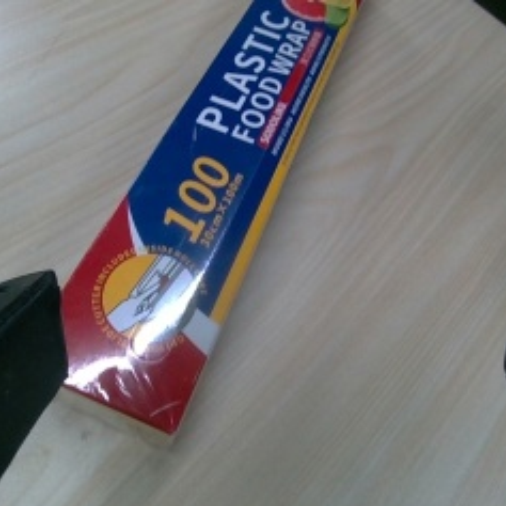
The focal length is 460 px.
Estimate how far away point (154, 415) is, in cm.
13.6
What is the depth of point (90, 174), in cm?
22.3
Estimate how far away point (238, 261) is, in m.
0.163
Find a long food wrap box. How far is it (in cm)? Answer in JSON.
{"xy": [152, 287], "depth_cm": 15.1}
